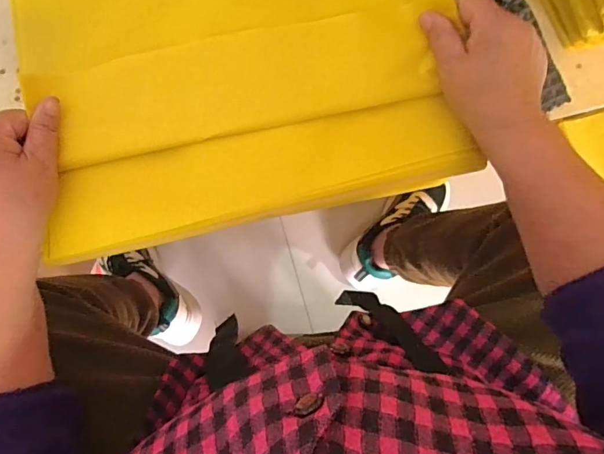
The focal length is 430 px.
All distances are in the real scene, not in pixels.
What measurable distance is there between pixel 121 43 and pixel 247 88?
0.110 metres

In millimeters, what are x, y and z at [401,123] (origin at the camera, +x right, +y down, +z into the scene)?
(80, -87, 352)

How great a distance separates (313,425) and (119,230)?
0.675 ft

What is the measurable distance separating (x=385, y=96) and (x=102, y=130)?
0.753ft

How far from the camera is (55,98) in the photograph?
1.009ft

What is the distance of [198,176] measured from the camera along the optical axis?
12.73 inches

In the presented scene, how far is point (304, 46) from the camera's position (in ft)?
1.086

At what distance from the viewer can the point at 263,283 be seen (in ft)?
2.704

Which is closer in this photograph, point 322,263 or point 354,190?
point 354,190

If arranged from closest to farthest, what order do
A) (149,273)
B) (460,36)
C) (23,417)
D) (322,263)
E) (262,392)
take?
(262,392)
(23,417)
(460,36)
(149,273)
(322,263)

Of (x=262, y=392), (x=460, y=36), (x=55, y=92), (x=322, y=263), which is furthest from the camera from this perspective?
(x=322, y=263)

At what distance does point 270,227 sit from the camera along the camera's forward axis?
838mm

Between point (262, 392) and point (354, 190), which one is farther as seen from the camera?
point (354, 190)

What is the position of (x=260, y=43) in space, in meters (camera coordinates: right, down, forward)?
(-0.034, -0.148, 0.326)

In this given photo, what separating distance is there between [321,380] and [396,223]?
0.543 metres

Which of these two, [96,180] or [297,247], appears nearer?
[96,180]

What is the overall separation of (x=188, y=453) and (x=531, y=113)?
0.309 m

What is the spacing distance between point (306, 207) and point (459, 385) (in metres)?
0.156

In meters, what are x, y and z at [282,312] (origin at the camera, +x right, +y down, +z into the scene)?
(-0.040, 0.151, 0.814)

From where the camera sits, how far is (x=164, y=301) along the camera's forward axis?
2.242ft

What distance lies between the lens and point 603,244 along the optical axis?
289 millimetres

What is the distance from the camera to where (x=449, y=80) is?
33.9cm

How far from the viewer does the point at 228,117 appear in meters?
0.324
